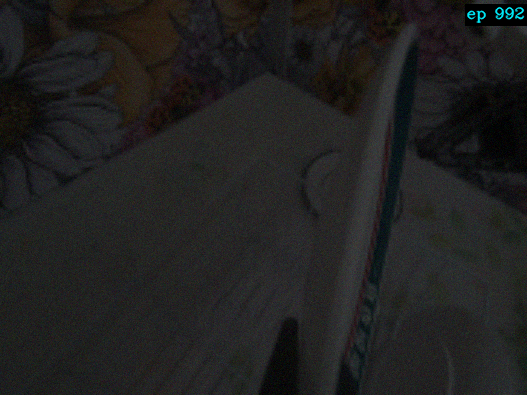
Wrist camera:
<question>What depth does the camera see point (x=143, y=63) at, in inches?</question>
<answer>Roughly 21 in.</answer>
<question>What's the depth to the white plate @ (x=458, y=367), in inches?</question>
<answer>Roughly 9 in.</answer>
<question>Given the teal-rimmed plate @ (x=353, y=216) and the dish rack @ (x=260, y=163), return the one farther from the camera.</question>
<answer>The dish rack.</answer>
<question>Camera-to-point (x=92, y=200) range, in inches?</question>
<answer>Roughly 20 in.</answer>
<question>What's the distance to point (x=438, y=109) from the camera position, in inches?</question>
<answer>Roughly 22 in.</answer>
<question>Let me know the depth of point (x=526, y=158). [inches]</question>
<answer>Roughly 7 in.</answer>
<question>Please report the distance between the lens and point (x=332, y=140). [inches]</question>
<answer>Roughly 24 in.</answer>
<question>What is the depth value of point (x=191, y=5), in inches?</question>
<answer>Roughly 21 in.</answer>
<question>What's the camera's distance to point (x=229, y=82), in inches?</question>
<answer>Roughly 28 in.</answer>
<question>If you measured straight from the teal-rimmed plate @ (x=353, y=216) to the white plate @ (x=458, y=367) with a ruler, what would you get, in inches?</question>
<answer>Roughly 10 in.</answer>
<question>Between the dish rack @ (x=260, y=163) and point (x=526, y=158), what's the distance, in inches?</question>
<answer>Roughly 17 in.</answer>
